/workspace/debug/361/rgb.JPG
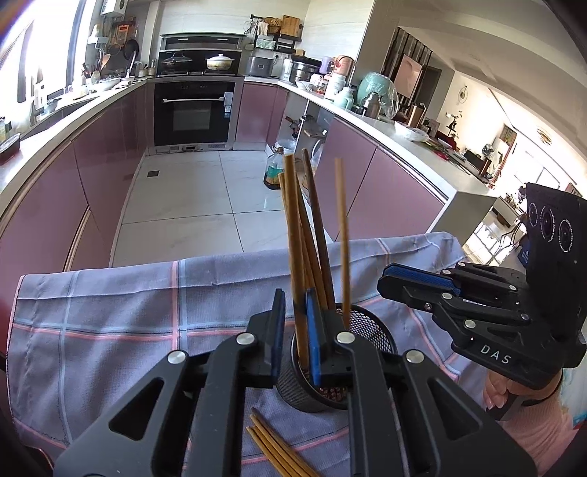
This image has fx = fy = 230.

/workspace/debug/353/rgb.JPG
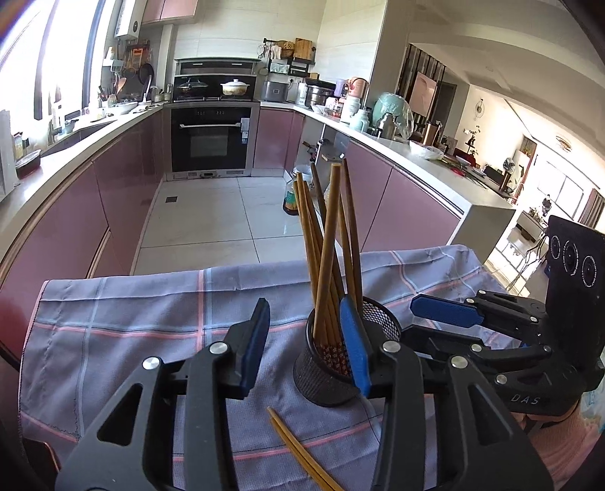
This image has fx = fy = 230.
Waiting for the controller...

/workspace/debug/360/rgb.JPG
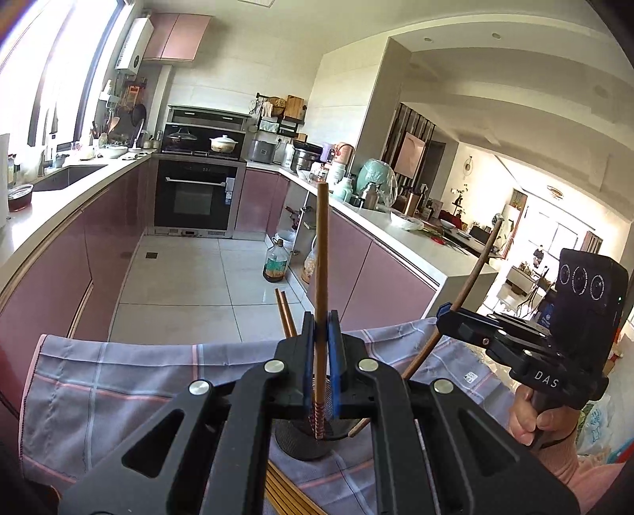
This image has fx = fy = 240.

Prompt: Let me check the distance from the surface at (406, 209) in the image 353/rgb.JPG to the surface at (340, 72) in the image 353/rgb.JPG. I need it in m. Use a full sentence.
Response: As the crow flies, the surface at (406, 209) in the image 353/rgb.JPG to the surface at (340, 72) in the image 353/rgb.JPG is 1.67 meters.

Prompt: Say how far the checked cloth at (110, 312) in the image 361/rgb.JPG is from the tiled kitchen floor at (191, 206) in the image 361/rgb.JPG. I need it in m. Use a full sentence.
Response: Taking depth into account, the checked cloth at (110, 312) in the image 361/rgb.JPG and the tiled kitchen floor at (191, 206) in the image 361/rgb.JPG are 1.41 meters apart.

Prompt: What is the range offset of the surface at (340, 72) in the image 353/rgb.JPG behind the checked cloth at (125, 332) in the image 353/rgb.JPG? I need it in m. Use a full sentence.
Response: The extra depth of the surface at (340, 72) in the image 353/rgb.JPG over the checked cloth at (125, 332) in the image 353/rgb.JPG is 1.52 meters.

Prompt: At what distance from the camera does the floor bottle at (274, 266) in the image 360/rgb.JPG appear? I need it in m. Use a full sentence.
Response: The floor bottle at (274, 266) in the image 360/rgb.JPG sits 1.89 meters from the camera.

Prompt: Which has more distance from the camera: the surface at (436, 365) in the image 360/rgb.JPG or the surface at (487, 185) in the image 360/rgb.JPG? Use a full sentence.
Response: From the camera's viewpoint, the farther of the surface at (487, 185) in the image 360/rgb.JPG and the surface at (436, 365) in the image 360/rgb.JPG is the surface at (487, 185) in the image 360/rgb.JPG.

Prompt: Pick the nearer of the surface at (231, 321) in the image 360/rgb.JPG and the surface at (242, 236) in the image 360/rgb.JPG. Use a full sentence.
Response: In the comparison between the surface at (231, 321) in the image 360/rgb.JPG and the surface at (242, 236) in the image 360/rgb.JPG, the closer to the camera is the surface at (231, 321) in the image 360/rgb.JPG.

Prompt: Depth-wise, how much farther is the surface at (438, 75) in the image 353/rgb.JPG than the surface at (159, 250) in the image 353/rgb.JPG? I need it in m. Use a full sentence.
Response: Relative to the surface at (159, 250) in the image 353/rgb.JPG, the surface at (438, 75) in the image 353/rgb.JPG is further back by 1.43 meters.

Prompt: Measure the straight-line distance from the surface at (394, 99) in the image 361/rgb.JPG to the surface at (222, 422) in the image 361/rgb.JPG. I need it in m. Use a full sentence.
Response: From the surface at (394, 99) in the image 361/rgb.JPG to the surface at (222, 422) in the image 361/rgb.JPG it is 1.84 meters.

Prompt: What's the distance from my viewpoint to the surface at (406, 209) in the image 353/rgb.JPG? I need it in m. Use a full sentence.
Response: The camera is separated from the surface at (406, 209) in the image 353/rgb.JPG by 0.92 meters.

